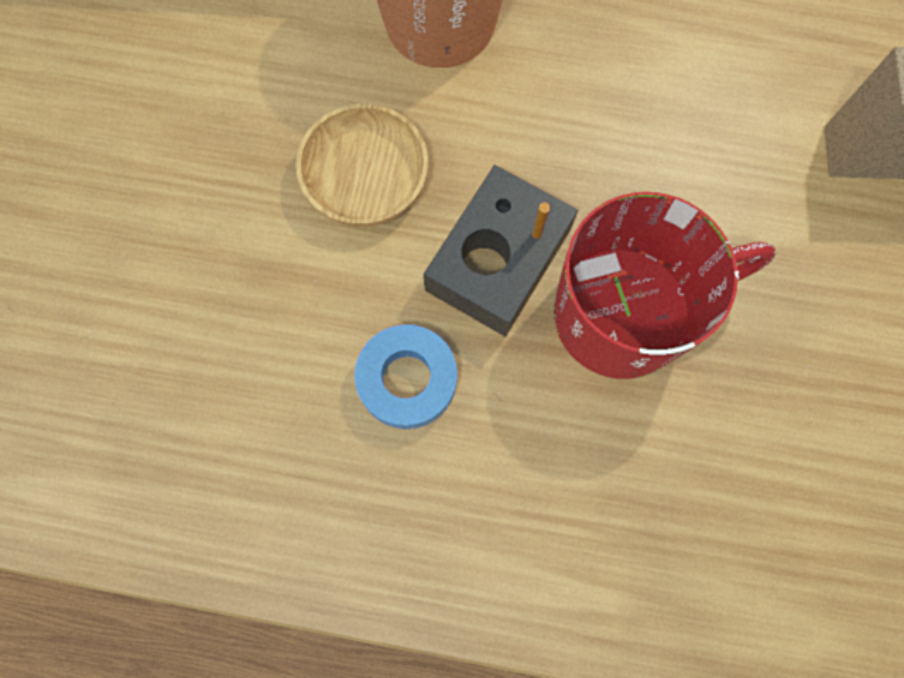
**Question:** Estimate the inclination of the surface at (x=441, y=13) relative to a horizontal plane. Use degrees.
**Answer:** 87°

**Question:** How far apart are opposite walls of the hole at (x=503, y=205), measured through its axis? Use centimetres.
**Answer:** 1 cm

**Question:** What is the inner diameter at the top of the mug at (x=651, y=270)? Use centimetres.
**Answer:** 10 cm

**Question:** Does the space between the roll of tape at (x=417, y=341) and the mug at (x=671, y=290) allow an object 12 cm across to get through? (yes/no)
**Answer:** No

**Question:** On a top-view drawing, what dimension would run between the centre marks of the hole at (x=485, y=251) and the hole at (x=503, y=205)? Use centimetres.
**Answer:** 3 cm

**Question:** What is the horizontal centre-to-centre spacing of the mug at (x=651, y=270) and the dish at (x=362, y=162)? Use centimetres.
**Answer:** 20 cm

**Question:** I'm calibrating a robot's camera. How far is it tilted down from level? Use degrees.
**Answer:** 75°

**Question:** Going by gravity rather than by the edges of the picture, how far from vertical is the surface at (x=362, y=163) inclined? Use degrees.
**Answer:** 90°

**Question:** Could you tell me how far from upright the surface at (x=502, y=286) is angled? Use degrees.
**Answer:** 90°

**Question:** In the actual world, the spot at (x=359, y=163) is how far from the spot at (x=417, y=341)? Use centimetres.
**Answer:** 14 cm

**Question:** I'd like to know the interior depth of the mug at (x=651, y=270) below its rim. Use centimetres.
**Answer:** 8 cm

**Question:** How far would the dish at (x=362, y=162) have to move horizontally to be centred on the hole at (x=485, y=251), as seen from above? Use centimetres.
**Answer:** 11 cm

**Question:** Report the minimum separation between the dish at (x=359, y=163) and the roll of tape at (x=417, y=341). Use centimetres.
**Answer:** 7 cm

